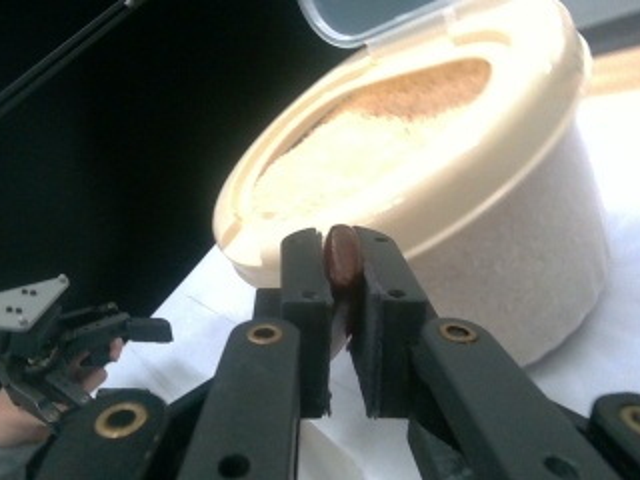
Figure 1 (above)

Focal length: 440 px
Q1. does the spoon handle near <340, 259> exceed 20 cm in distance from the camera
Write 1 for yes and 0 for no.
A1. 0

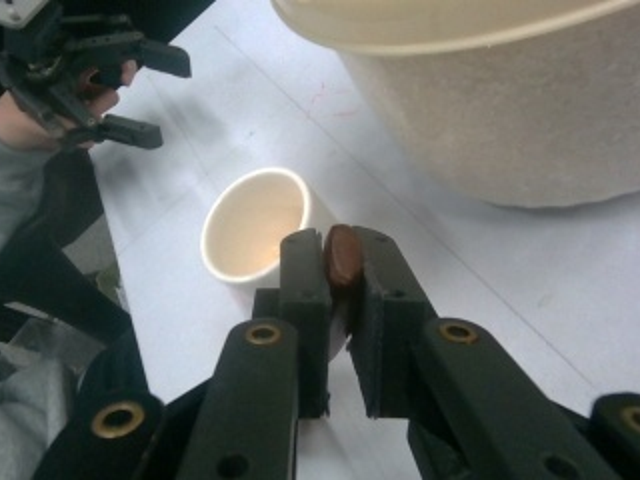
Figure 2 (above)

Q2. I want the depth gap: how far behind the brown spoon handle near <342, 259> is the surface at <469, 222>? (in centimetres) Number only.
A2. 13.7

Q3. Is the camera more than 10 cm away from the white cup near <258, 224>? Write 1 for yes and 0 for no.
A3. 1

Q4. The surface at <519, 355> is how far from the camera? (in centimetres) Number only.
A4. 19.3

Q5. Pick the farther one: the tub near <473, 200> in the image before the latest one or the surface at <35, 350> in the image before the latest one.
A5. surface at <35, 350> in the image before the latest one

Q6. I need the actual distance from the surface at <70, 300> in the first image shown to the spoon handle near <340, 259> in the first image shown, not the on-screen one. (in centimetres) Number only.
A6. 115.1

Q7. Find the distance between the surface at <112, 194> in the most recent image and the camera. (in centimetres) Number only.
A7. 41.1

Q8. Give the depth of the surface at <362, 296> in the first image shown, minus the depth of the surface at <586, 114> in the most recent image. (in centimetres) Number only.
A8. -5.2

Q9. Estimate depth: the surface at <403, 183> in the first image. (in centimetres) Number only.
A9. 15.5

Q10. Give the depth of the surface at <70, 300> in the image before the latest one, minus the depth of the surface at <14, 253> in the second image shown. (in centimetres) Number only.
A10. 60.4

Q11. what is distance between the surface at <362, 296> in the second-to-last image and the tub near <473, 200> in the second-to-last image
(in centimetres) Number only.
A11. 8.2

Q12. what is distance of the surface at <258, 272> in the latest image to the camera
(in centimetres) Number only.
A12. 19.1

